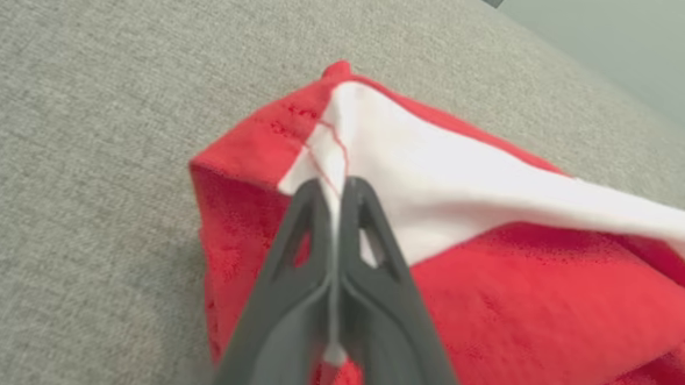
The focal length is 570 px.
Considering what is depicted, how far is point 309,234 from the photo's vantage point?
9.0cm

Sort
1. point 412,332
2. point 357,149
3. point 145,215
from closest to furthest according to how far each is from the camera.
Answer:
1. point 412,332
2. point 357,149
3. point 145,215

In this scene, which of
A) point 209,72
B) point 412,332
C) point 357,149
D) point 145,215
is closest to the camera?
point 412,332

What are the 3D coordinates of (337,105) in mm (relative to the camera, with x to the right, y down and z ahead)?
(-1, -17, 108)

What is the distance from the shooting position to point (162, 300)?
0.438 feet

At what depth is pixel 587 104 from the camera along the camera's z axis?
0.340 metres

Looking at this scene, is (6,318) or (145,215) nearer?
(6,318)

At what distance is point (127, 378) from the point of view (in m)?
0.121

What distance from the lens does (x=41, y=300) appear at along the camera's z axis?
12.0 cm

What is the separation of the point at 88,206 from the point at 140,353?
3.8cm

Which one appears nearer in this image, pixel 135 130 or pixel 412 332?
pixel 412 332

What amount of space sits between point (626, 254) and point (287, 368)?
9.5 cm

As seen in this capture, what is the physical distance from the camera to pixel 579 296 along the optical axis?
119 mm

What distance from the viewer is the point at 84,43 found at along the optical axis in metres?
0.163

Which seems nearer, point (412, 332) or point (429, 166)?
point (412, 332)

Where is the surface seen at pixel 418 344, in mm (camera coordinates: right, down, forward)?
(10, 19, 72)

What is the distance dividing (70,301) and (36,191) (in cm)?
2.9

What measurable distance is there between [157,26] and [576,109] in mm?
239

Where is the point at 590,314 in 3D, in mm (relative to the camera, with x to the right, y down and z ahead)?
(50, 24, 117)

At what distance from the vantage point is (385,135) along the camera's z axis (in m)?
0.109

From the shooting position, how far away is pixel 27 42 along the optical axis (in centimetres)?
15.3

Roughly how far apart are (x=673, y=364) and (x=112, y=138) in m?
0.144
